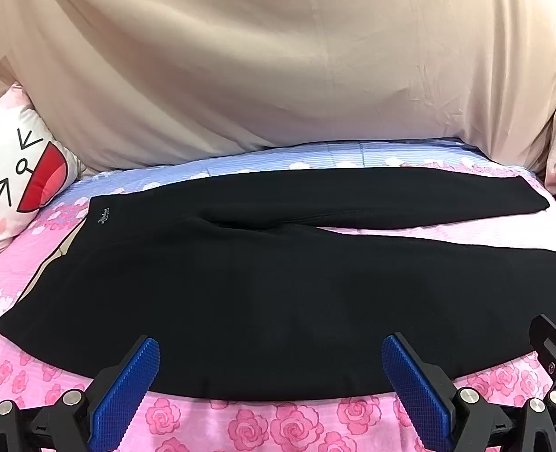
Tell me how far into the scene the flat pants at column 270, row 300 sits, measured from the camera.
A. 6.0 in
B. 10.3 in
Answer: B
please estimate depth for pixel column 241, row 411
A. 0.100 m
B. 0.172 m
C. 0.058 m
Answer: B
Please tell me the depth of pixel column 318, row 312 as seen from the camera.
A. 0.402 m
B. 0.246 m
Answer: B
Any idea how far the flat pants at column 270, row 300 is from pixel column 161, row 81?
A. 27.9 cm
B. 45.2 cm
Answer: B
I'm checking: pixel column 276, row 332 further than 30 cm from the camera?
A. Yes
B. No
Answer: B
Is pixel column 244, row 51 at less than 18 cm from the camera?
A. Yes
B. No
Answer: B
